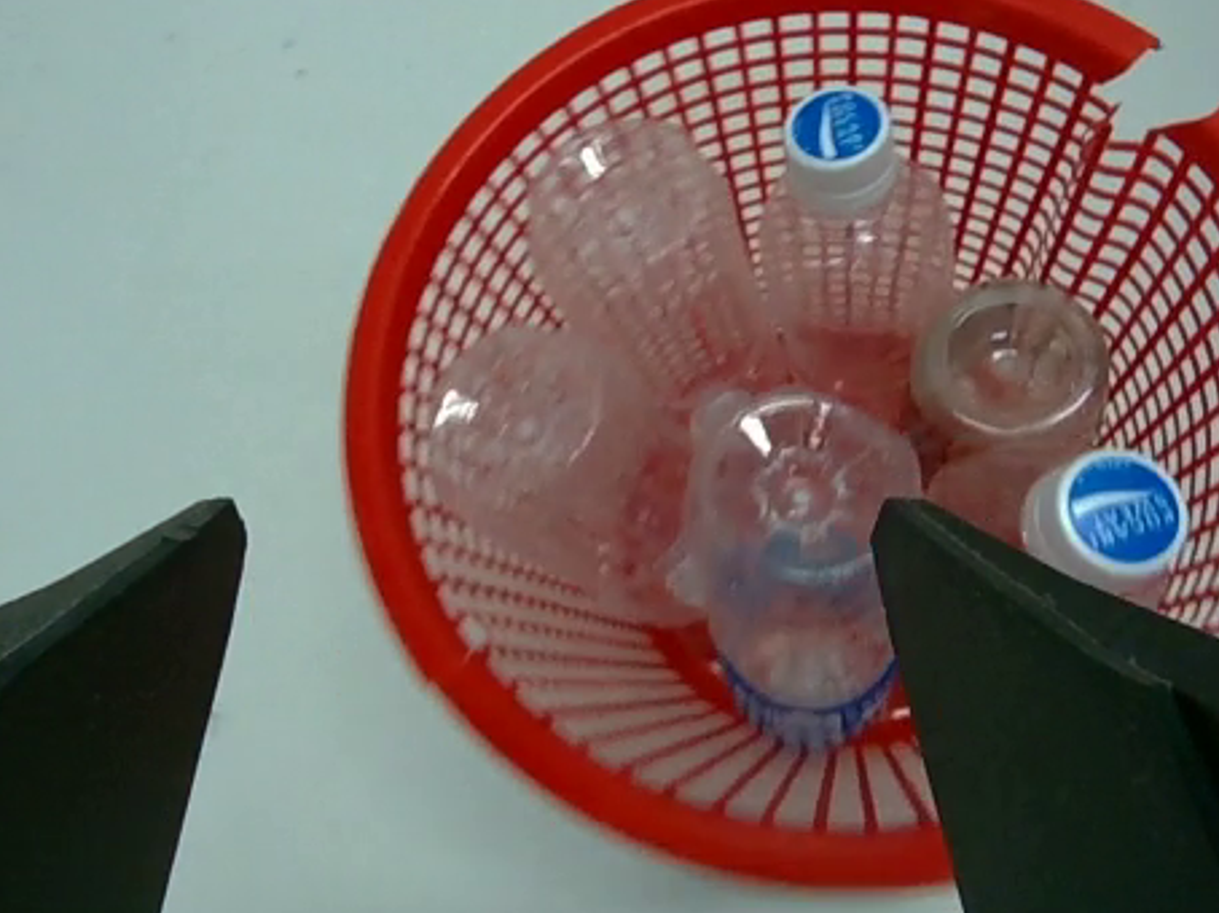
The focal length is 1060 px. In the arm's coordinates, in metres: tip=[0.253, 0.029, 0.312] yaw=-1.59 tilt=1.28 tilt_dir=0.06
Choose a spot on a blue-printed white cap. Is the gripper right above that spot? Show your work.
Blue-printed white cap: pixel (841, 151)
Spot straight below the gripper: (763, 726)
Gap right in the picture ≈ 0.051 m
Gap up in the picture ≈ 0.127 m
Picture right, in the arm's axes = (cos(yaw), sin(yaw)) = (cos(-1.59), sin(-1.59)) = (-0.019, -1.000)
Picture up, in the arm's axes = (-sin(yaw), cos(yaw)) = (1.000, -0.019)
Move = gap right × picture right + gap up × picture up = 0.051 × (-0.019, -1.000) + 0.127 × (1.000, -0.019) = (0.126, -0.053) m
Target = tip + move = (0.253, 0.029) + (0.126, -0.053) = (0.379, -0.024) m
Length of the move = √(0.126² + (-0.053)²) = 0.137 m
Lined up (within 0.02 m)? 0.137 ≥ 0.02, so no
